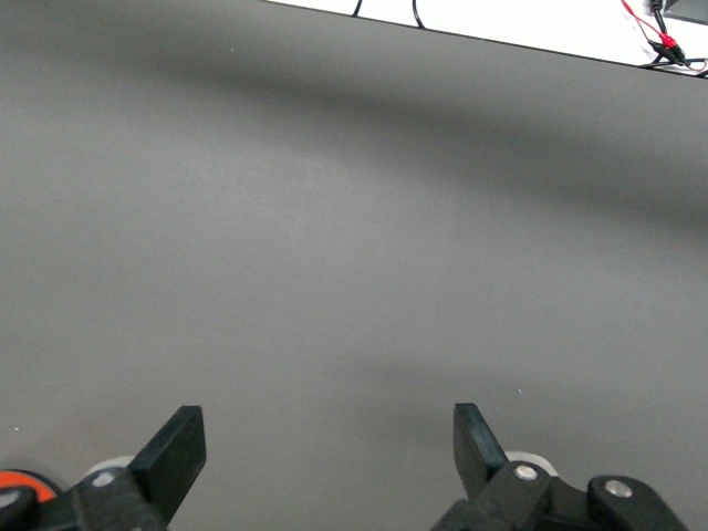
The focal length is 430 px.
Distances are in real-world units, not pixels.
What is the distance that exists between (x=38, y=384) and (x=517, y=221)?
72.5 cm

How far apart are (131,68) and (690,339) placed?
0.874m

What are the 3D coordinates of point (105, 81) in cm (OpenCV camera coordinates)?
(-35.5, -26.6, 59.8)

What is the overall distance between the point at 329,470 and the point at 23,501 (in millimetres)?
565

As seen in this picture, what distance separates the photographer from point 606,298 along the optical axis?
597 mm

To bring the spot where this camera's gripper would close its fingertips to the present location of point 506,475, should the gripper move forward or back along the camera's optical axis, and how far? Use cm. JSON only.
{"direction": "back", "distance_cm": 5.9}

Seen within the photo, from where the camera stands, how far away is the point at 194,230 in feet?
1.981

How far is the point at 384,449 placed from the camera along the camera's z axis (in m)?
0.609

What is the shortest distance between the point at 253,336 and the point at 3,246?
383 millimetres

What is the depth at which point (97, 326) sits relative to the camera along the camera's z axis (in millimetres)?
611

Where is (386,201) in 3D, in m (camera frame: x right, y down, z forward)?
(0.041, -0.095, 0.598)

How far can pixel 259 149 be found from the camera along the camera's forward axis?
598 mm

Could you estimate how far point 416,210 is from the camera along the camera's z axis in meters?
0.597

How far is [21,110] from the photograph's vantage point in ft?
1.975

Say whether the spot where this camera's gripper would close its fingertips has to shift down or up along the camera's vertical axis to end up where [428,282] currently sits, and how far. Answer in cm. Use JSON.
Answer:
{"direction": "up", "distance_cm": 4.5}

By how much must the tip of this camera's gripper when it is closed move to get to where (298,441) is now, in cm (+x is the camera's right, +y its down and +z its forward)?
(-7.5, 18.3, 44.7)

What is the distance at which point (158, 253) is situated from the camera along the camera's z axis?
606mm

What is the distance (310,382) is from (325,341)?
0.063 meters

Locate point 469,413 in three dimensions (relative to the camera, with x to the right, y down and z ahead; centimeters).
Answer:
(3.6, 4.6, 13.8)

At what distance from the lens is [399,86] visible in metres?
0.592

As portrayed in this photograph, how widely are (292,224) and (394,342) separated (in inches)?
8.62

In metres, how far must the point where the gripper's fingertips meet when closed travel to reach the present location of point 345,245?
0.447
